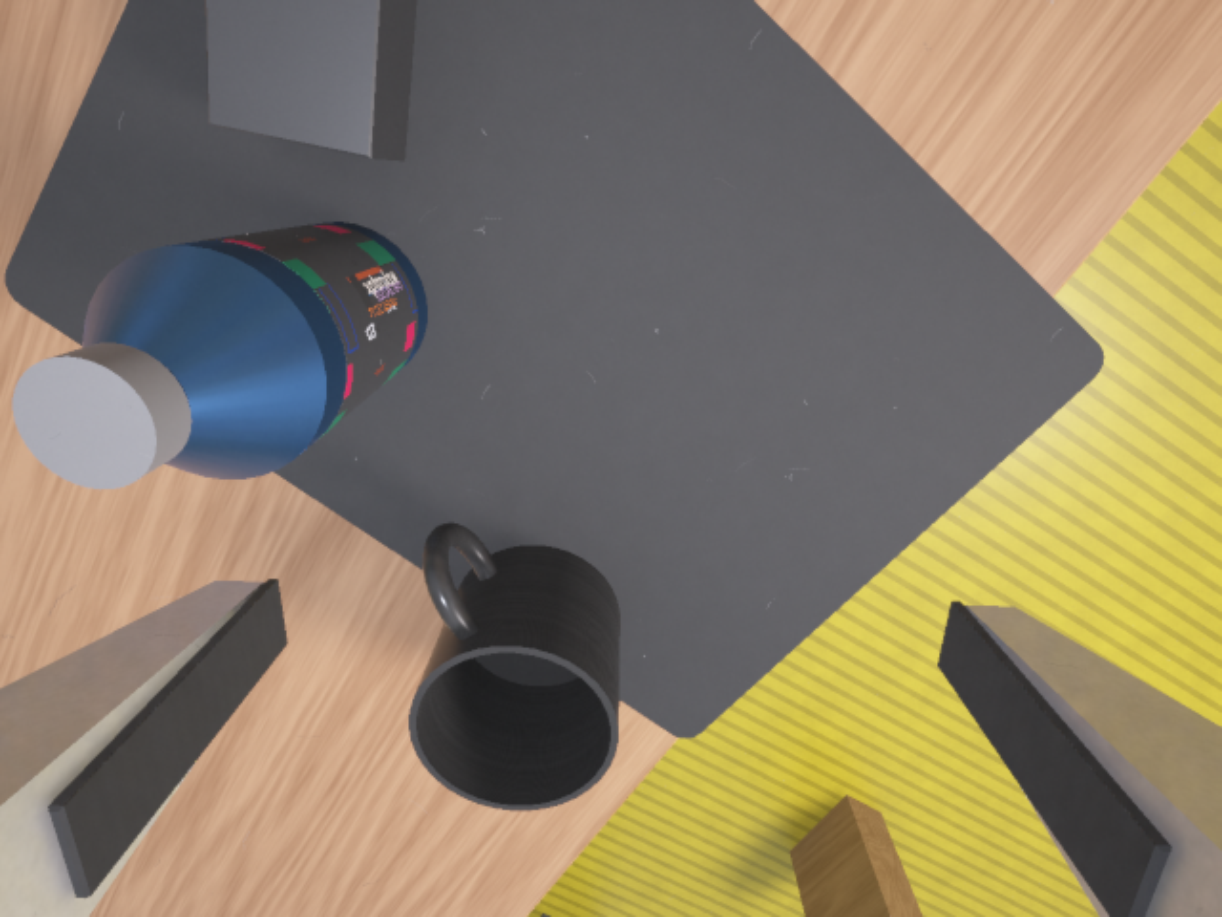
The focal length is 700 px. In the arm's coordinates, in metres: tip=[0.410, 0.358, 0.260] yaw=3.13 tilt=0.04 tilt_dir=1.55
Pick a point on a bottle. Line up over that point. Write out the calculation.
Bottle: pixel (224, 354)
Spot straight below the gripper: (621, 320)
Error right in the image: about -0.096 m
Error up in the image: about 0.013 m, after correcting for the viewing angle (in raw pixels, the point is below the landing spot)
Image right, in the arm's axes = (cos(yaw), sin(yaw)) = (cos(3.13), sin(3.13)) = (-1.000, 0.012)
Image up, in the arm's axes = (-sin(yaw), cos(yaw)) = (-0.012, -1.000)
Move = error right * image right + error up * image up = -0.096 * (-1.000, 0.012) + 0.013 * (-0.012, -1.000) = (0.096, -0.014) m
Target = tip + move = (0.410, 0.358) + (0.096, -0.014) = (0.506, 0.344) m
Distance to move = sqrt(0.096^2 + (-0.014)^2) = 0.097 m
Lined up already (within 0.02 m)? 0.097 >= 0.02, so no
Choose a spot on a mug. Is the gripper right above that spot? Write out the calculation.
Mug: pixel (518, 702)
Spot straight below the gripper: (621, 320)
Error right in the image: about -0.045 m
Error up in the image: about -0.187 m
Image right, in the arm's axes = (cos(yaw), sin(yaw)) = (cos(3.13), sin(3.13)) = (-1.000, 0.012)
Image up, in the arm's axes = (-sin(yaw), cos(yaw)) = (-0.012, -1.000)
Move = error right * image right + error up * image up = -0.045 * (-1.000, 0.012) + (-0.187) * (-0.012, -1.000) = (0.047, 0.186) m
Target = tip + move = (0.410, 0.358) + (0.047, 0.186) = (0.457, 0.544) m
Distance to move = sqrt(0.047^2 + 0.186^2) = 0.192 m
Lined up (within 0.02 m)? 0.192 >= 0.02, so no
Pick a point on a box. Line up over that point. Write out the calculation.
Box: pixel (314, 71)
Spot straight below the gripper: (621, 320)
Error right in the image: about -0.100 m
Error up in the image: about 0.084 m
Image right, in the arm's axes = (cos(yaw), sin(yaw)) = (cos(3.13), sin(3.13)) = (-1.000, 0.012)
Image up, in the arm's axes = (-sin(yaw), cos(yaw)) = (-0.012, -1.000)
Move = error right * image right + error up * image up = -0.100 * (-1.000, 0.012) + 0.084 * (-0.012, -1.000) = (0.099, -0.085) m
Target = tip + move = (0.410, 0.358) + (0.099, -0.085) = (0.509, 0.273) m
Distance to move = sqrt(0.099^2 + (-0.085)^2) = 0.130 m
Lined up already (within 0.02 m)? 0.130 >= 0.02, so no
